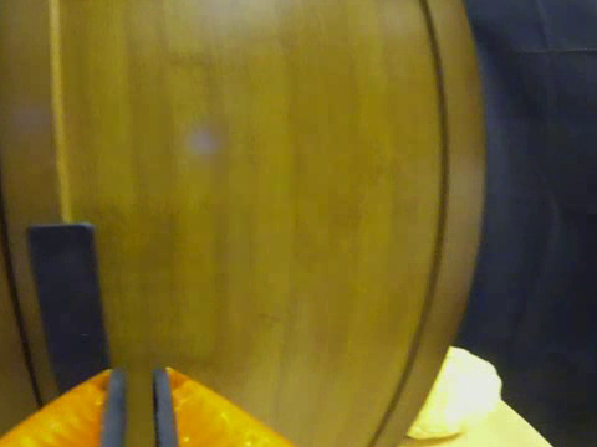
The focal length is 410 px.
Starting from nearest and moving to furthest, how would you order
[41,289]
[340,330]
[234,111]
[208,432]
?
[208,432], [41,289], [234,111], [340,330]

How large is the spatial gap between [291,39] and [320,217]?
0.102m

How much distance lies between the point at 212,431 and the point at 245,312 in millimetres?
113

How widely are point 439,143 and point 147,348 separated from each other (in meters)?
0.209

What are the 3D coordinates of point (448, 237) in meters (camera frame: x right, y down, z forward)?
(0.095, 0.011, 0.236)

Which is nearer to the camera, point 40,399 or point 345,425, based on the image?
point 40,399

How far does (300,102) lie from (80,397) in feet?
0.565

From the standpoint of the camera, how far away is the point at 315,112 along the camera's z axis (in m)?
0.193

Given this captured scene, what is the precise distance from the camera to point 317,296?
8.67 inches

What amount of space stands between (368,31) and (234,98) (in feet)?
0.288

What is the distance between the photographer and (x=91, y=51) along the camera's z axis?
0.151 metres

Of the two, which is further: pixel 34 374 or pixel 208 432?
pixel 34 374

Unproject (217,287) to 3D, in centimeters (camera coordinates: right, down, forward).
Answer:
(-4.1, 3.8, 20.1)

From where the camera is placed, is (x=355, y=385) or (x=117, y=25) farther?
(x=355, y=385)

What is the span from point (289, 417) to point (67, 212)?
0.681 ft

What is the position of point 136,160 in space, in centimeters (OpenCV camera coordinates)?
(-7.4, -3.3, 17.1)

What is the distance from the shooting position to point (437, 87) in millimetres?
212

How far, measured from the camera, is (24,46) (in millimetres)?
137

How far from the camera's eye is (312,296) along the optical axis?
219 millimetres

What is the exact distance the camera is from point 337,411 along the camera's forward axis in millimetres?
257

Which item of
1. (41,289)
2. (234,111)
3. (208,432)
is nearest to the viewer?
(208,432)

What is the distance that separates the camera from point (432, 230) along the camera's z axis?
23.2 cm

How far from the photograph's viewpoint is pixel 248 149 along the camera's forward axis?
0.613 feet
